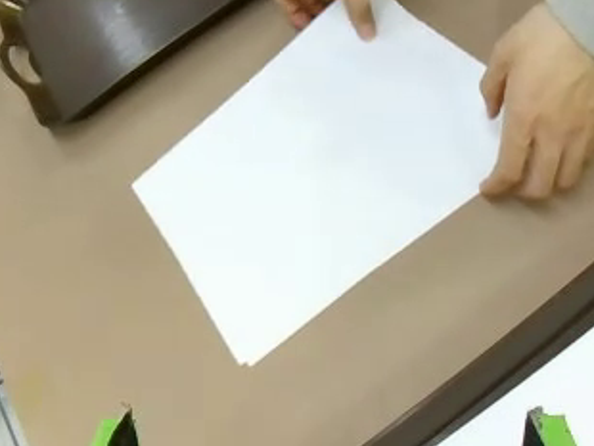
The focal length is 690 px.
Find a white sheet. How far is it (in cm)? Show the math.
Location: (353, 146)
Edge pixels: (184, 269), (465, 53)
Size in pixels = √((465 − 184)² + (269 − 53)²) = 354 px
Real size ≈ 30.1 cm
Depth = focal length × real size ÷ size in pixels = 690 × 30.1 ÷ 354 = 58.7 cm
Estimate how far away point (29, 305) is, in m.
0.591
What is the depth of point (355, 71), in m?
0.602
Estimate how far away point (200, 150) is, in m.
0.611
